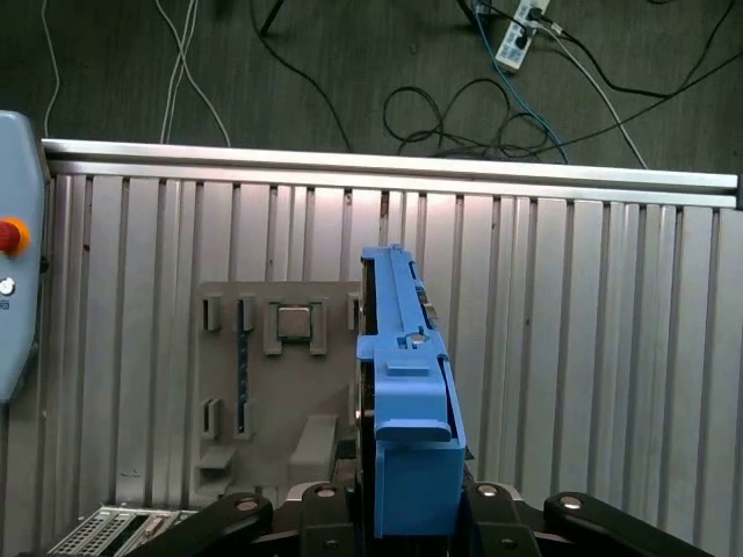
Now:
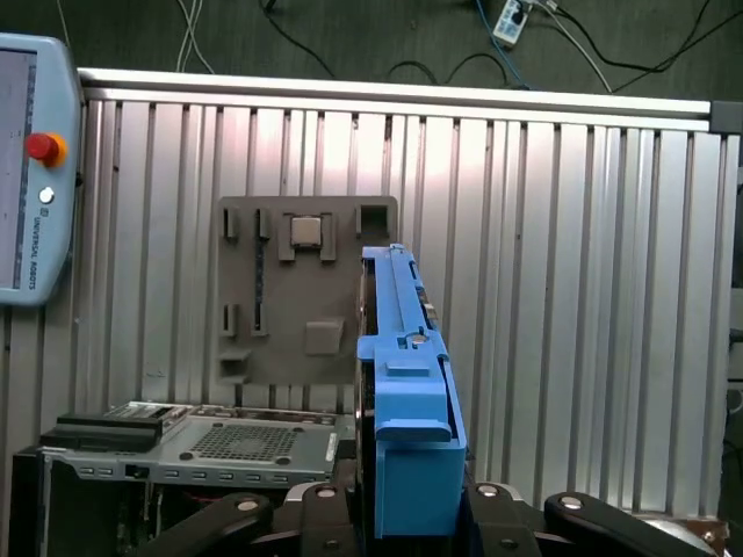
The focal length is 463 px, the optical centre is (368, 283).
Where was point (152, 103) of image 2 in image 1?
[126, 178]
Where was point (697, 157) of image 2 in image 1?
[723, 235]
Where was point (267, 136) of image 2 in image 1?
[252, 214]
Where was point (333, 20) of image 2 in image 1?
[330, 44]
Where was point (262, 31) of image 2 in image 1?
[257, 56]
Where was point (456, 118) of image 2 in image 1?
[460, 194]
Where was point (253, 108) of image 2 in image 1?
[236, 183]
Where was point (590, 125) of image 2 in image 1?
[606, 201]
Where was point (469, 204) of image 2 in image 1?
[474, 289]
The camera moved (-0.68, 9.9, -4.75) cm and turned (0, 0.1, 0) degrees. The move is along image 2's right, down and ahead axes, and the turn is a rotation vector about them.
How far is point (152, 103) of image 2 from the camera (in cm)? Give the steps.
Same point in image 1: (126, 178)
Lens distortion: small
Corrected for the turn = (126, 178) rotated by (0, -0.1, 0) degrees = (125, 178)
Shift in y = 178 − 103 = 75 px
Pixels from centre = 178 − 283 = -105 px
Depth = (focal length × move down − pixels from centre × move ahead) / shift = (463 × 9.9 − (-105) × (-4.75)) / 75 = (4583.7 − 498.75) / 75 = 4084.95 / 75 = 54.5 cm
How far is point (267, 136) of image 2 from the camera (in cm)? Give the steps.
Same point in image 1: (252, 214)
Lens distortion: small
Corrected for the turn = (252, 214) rotated by (0, -0.1, 0) degrees = (251, 214)
Shift in y = 214 − 136 = 78 px
Pixels from centre = 214 − 283 = -69 px
Depth = (focal length × move down − pixels from centre × move ahead) / shift = (463 × 9.9 − (-69) × (-4.75)) / 78 = (4583.7 − 327.75) / 78 = 4255.95 / 78 = 54.6 cm
